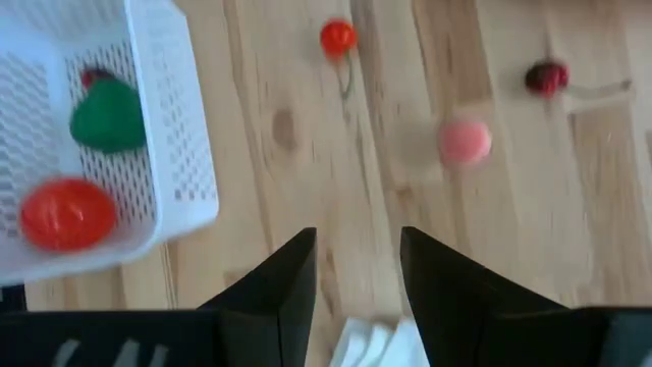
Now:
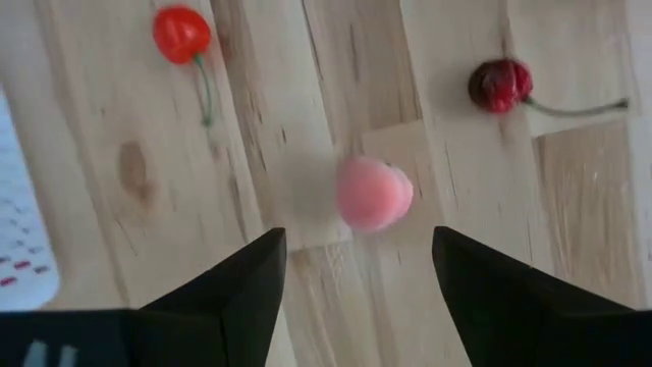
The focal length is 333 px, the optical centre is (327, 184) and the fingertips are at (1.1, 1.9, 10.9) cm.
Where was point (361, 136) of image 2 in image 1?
[451, 109]
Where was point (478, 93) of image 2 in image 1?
[533, 82]
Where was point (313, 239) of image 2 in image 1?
[414, 178]
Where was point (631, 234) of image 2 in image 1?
[634, 180]
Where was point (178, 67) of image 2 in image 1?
[325, 60]
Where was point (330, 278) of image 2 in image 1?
[425, 206]
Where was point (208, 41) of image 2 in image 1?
[353, 42]
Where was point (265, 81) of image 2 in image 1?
[386, 70]
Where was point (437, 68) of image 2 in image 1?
[504, 66]
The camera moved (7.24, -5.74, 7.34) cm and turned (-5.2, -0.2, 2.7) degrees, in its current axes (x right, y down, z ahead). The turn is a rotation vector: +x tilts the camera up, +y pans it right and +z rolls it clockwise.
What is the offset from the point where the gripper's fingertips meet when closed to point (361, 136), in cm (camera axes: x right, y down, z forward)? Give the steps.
Match in image 1: (451, 109)
Lens distortion: small
Corrected for the turn = (451, 109) rotated by (5.2, 0.2, -2.7) degrees = (451, 70)
Disparity in x = 451 - 361 = 90 px
Pixels from centre = 451 - 327 = 124 px
Depth = (focal length * move right - pixels from centre * move ahead) / disparity = (333 * 7.24 - 124 * 7.34) / 90 = (2410.92 - 910.16) / 90 = 1500.76 / 90 = 16.7 cm
Right of the camera = (x - centre x) * depth / focal length = (361 - 327) * 16.7 / 333 = 1.7 cm
Down from the camera = (y - centre y) * depth / focal length = (136 - 184) * 16.7 / 333 = -2.4 cm
From the fingertips = (right, down, depth) - fingertips = (1.7, -2.4, 16.7) - (1.1, 1.9, 10.9) = (0.6, -4.3, 5.8) cm
Would closing now pinch that exact spot? no
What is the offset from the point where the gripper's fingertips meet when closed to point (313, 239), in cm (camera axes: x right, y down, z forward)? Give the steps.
Match in image 1: (414, 178)
Lens distortion: small
Corrected for the turn = (414, 178) rotated by (5.2, 0.2, -2.7) degrees = (415, 143)
Disparity in x = 415 - 313 = 102 px
Pixels from centre = 415 - 327 = 88 px
Depth = (focal length * move right - pixels from centre * move ahead) / disparity = (333 * 7.24 - 88 * 7.34) / 102 = (2410.92 - 645.92) / 102 = 1765 / 102 = 17.3 cm
Right of the camera = (x - centre x) * depth / focal length = (313 - 327) * 17.3 / 333 = -0.7 cm
Down from the camera = (y - centre y) * depth / focal length = (239 - 184) * 17.3 / 333 = 2.9 cm
From the fingertips = (right, down, depth) - fingertips = (-0.7, 2.9, 17.3) - (1.1, 1.9, 10.9) = (-1.8, 1.0, 6.4) cm
Would closing now pinch that exact spot? no
